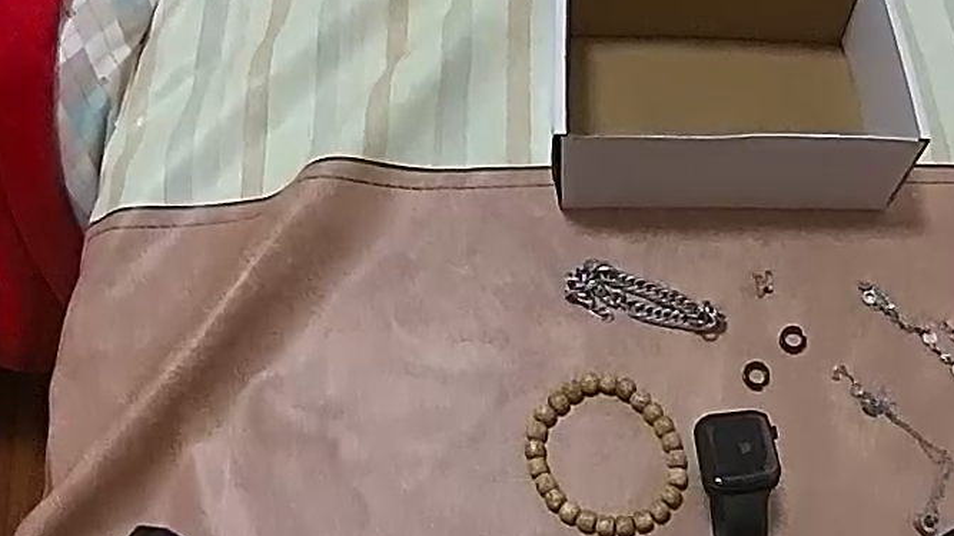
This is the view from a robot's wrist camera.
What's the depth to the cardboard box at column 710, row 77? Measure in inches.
19.3 in
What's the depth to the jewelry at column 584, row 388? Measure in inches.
16.3 in
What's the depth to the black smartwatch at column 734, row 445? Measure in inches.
14.2 in
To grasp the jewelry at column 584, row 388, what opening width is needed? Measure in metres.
0.072 m
